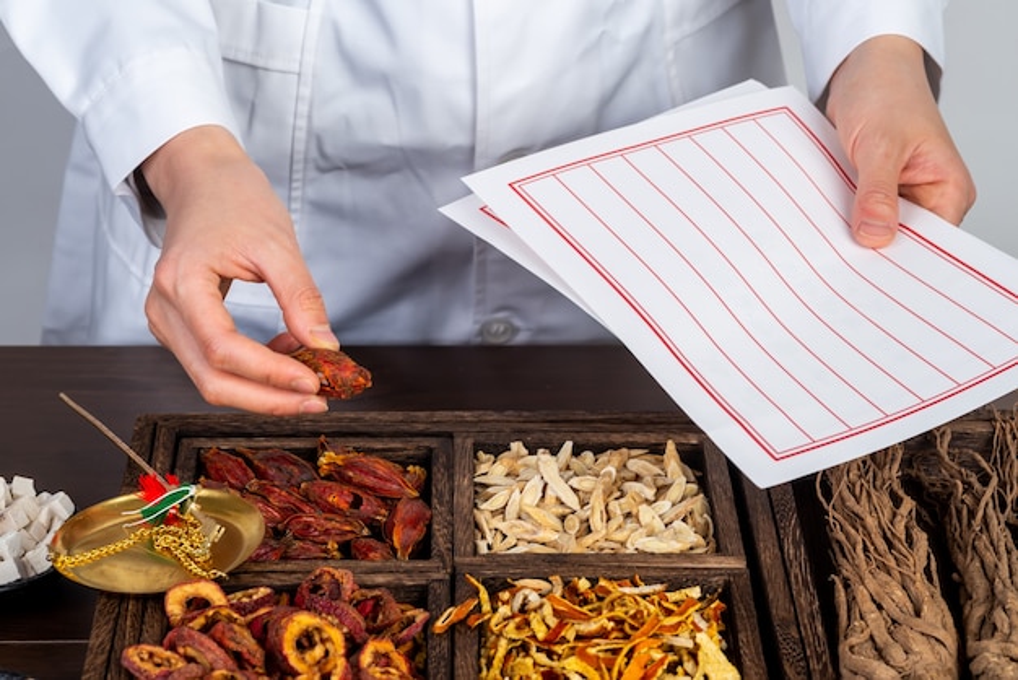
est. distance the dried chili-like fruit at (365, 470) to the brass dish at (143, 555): 0.108 m
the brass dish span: 0.092 m
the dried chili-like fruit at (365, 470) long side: 0.048 m
